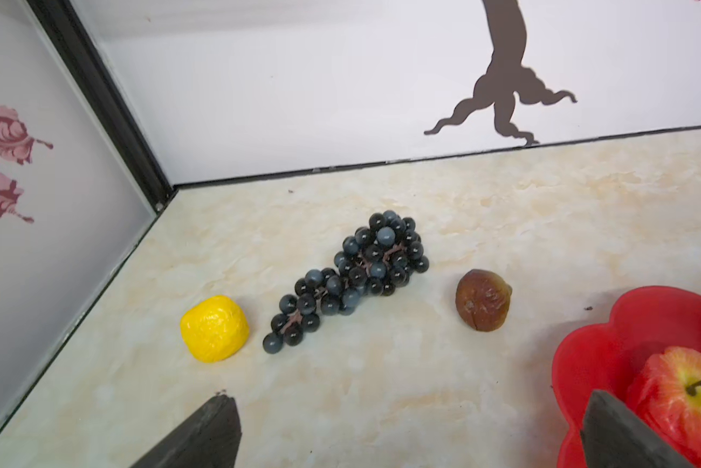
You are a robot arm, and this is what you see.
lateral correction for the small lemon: Left
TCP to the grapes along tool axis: 8.9 in
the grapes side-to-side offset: 1.7 in left
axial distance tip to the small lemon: 6.9 in
